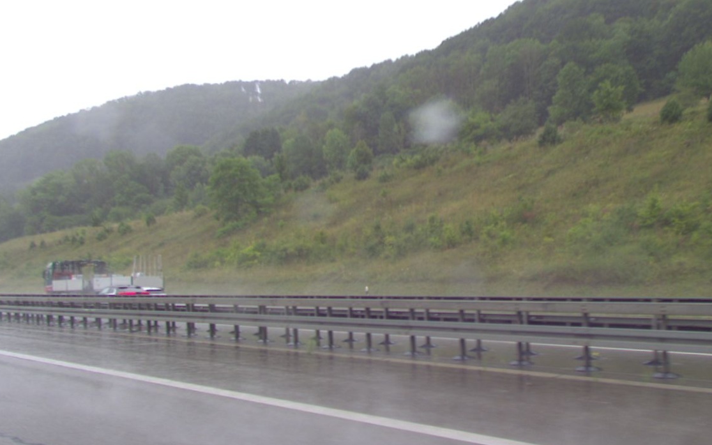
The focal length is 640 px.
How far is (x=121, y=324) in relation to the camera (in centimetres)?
2601

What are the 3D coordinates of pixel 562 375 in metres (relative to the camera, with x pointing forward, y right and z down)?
(10.11, 3.41, 2.44)

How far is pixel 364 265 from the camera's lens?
49906 mm

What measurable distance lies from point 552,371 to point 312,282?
4100cm

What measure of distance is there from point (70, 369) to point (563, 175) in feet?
159

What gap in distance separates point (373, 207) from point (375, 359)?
54.5 metres

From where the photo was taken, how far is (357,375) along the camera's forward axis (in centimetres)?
1396

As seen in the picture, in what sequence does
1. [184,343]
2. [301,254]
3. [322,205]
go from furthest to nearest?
[322,205] → [301,254] → [184,343]

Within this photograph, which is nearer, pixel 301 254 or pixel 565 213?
pixel 565 213

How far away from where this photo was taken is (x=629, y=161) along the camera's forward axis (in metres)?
50.7

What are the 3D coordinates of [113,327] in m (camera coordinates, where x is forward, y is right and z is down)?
(23.98, -8.88, 3.77)

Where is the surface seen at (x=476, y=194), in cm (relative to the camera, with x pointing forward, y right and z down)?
(5786, 1103, -246)

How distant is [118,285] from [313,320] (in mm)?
39036

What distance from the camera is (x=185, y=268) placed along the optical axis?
7455 centimetres

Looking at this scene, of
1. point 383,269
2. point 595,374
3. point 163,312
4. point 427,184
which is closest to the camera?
point 595,374

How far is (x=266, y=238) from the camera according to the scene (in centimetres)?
7344

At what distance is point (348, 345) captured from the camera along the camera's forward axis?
16.4 meters

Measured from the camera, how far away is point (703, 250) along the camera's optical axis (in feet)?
107

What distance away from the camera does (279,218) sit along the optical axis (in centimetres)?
7754

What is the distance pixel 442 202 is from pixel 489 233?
47.2 ft

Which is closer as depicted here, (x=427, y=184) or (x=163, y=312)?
(x=163, y=312)

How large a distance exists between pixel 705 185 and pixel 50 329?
3893 cm

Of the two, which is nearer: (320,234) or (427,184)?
(320,234)
